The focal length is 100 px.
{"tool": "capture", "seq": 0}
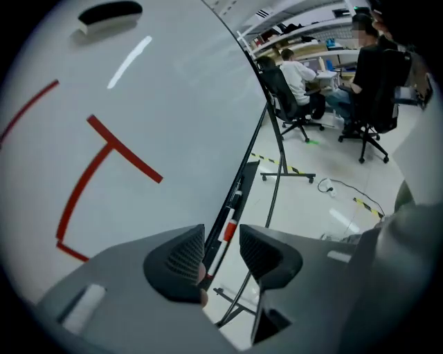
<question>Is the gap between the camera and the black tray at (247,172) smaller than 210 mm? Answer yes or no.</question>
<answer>No.</answer>
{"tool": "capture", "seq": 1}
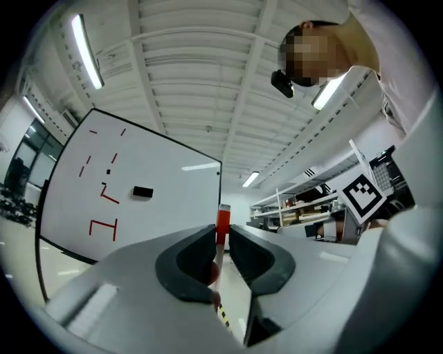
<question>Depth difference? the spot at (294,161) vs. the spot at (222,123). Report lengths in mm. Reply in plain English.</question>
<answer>Along the optical axis, the spot at (294,161) is offset behind the spot at (222,123) by 792 mm.</answer>
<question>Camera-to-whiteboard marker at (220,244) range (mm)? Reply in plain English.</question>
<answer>The depth of the whiteboard marker at (220,244) is 100 mm.</answer>
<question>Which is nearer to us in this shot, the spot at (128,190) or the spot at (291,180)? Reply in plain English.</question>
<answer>Checking the spot at (128,190) against the spot at (291,180), the one with less depth is the spot at (128,190).</answer>
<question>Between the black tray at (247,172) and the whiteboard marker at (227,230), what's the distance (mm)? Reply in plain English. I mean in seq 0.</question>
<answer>The real-world distance between the black tray at (247,172) and the whiteboard marker at (227,230) is approximately 146 mm.</answer>
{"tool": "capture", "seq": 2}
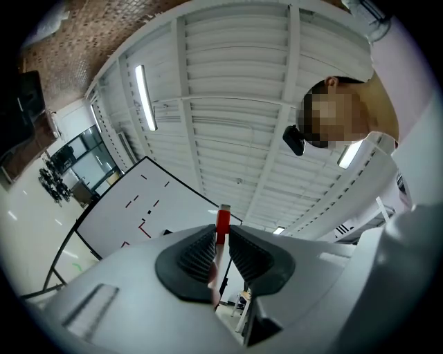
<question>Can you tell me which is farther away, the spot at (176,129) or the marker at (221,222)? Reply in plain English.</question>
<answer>When the spot at (176,129) and the marker at (221,222) are compared by camera distance, the farther is the spot at (176,129).</answer>
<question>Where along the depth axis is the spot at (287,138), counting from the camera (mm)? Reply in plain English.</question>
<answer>The distance from the camera to the spot at (287,138) comes out to 294 mm.</answer>
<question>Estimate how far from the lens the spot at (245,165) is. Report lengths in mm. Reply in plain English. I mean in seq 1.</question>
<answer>Looking through the camera, the spot at (245,165) is about 3538 mm away.</answer>
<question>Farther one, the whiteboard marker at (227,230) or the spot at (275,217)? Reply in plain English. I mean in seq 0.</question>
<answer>Of the whiteboard marker at (227,230) and the spot at (275,217), the one with the larger depth is the spot at (275,217).</answer>
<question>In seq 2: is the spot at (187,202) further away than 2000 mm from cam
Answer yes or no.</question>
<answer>No.</answer>
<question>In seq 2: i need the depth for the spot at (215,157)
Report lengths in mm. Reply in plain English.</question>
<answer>The image puts the spot at (215,157) at a depth of 2273 mm.</answer>
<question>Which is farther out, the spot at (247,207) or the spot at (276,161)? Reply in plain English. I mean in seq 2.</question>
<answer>Between the spot at (247,207) and the spot at (276,161), the greater distance from the camera belongs to the spot at (247,207).</answer>
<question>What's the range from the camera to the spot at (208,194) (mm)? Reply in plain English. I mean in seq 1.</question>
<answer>The spot at (208,194) is at a depth of 823 mm.</answer>
